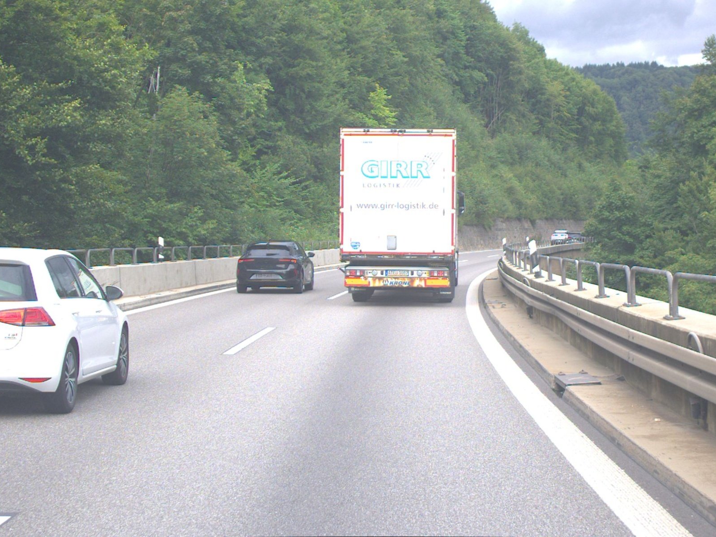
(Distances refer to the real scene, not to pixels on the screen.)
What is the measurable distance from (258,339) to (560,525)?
1439cm

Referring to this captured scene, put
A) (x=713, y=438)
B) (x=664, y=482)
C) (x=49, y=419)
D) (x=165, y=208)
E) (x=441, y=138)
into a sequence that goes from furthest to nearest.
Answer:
(x=165, y=208), (x=441, y=138), (x=49, y=419), (x=713, y=438), (x=664, y=482)

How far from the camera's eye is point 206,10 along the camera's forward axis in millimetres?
61443

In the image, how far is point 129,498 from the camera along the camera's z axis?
9015mm

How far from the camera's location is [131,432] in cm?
1203

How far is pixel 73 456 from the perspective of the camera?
35.6ft

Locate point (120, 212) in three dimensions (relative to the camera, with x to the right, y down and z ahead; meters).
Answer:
(-7.20, -1.68, 46.58)

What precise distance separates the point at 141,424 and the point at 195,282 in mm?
29884

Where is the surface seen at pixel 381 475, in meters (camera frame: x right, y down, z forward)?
(0.15, 1.33, 9.93)

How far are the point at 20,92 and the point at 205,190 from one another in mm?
24712

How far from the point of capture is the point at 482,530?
8090 millimetres

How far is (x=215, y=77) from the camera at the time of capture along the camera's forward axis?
6152 centimetres

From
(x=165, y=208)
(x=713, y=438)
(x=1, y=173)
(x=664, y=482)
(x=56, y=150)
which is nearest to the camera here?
(x=664, y=482)

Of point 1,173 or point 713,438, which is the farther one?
point 1,173

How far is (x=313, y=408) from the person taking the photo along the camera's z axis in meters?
13.9

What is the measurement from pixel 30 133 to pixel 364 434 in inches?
979

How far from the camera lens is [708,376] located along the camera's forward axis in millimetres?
11236

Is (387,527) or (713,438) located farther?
(713,438)

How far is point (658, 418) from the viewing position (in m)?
12.2

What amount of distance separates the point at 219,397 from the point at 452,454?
14.2 ft

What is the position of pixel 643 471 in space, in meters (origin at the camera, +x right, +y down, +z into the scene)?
(1.91, 1.35, 10.26)

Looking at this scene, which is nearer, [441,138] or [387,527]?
[387,527]

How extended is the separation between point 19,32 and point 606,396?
92.9 feet
